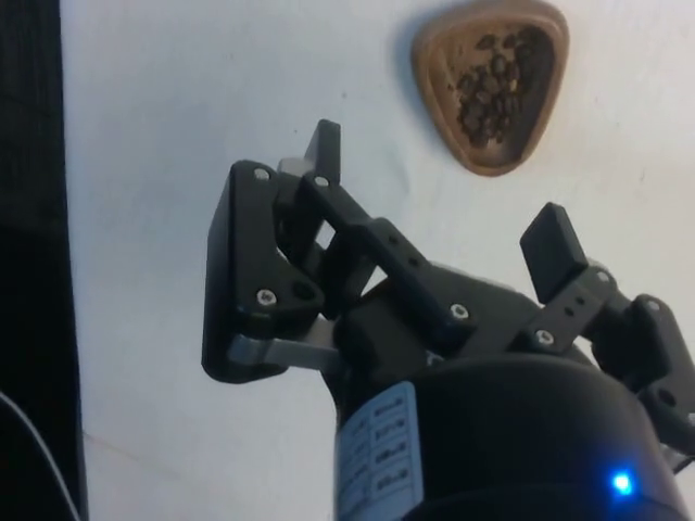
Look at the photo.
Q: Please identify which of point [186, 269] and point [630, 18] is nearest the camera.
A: Point [630, 18].
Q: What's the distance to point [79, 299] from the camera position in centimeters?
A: 49.3 cm.
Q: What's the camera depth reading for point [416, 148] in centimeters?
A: 38.5 cm.
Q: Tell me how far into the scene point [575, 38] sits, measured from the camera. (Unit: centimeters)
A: 33.7 cm.
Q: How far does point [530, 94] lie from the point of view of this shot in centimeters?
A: 34.4 cm.
